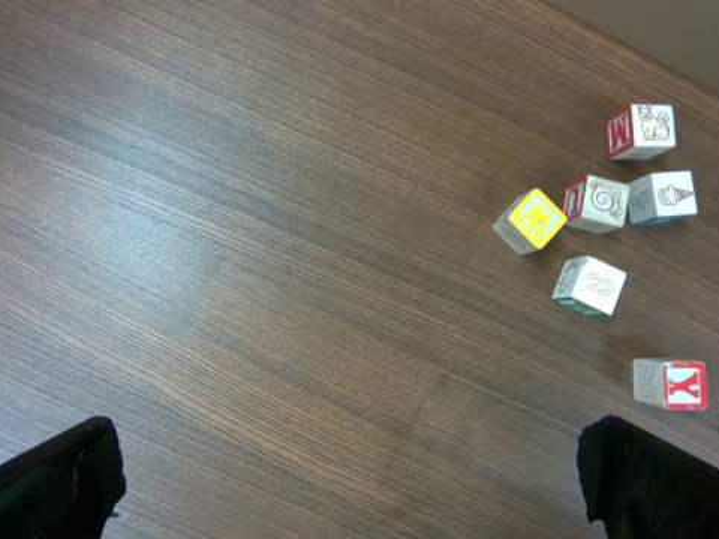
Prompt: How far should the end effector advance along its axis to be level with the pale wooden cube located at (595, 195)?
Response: 23.8cm

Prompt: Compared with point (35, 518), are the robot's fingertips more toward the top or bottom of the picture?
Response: Top

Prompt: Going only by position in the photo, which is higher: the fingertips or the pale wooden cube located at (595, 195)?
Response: The pale wooden cube located at (595, 195)

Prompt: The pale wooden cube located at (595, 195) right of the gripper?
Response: Yes

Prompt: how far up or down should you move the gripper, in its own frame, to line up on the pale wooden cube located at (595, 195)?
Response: Down: 2.3cm

